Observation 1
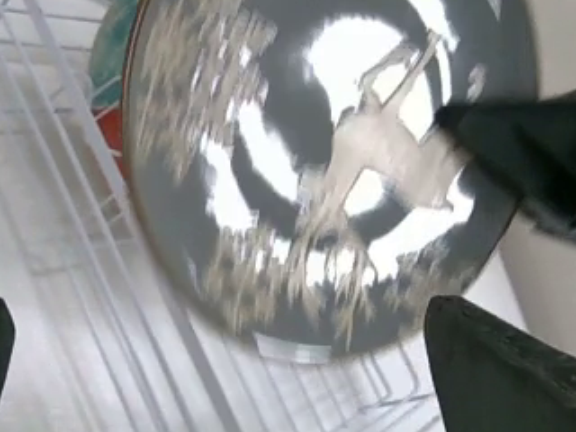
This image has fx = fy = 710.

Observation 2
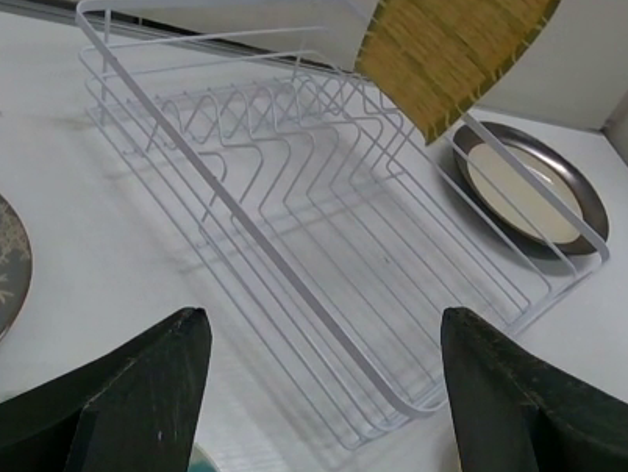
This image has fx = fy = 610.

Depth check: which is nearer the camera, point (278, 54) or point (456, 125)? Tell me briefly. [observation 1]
The closer one is point (278, 54).
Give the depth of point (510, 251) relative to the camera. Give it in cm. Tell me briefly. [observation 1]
I'd estimate 109.3 cm.
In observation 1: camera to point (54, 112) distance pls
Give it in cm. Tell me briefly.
The depth is 50.6 cm.
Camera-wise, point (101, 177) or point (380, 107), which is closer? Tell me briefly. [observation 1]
Point (380, 107) is the nearer one.
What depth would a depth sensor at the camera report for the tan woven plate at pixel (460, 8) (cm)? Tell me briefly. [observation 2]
Around 53.8 cm.
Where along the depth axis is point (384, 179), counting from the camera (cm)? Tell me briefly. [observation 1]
That's 31.9 cm.
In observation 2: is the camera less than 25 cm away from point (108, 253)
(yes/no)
no
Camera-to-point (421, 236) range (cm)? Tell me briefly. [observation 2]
I'd estimate 63.7 cm.
